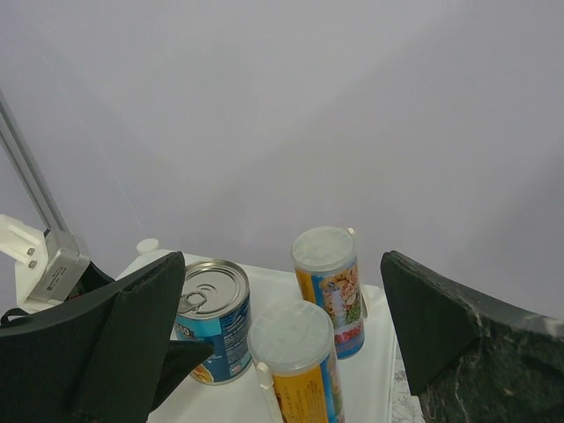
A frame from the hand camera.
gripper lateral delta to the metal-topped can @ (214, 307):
left 6.8 centimetres
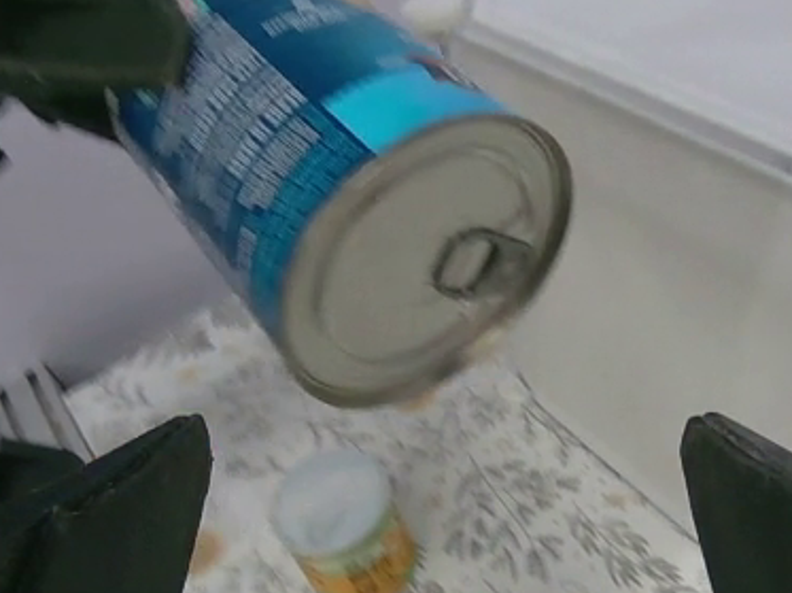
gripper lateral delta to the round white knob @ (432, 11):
left 1.1 centimetres
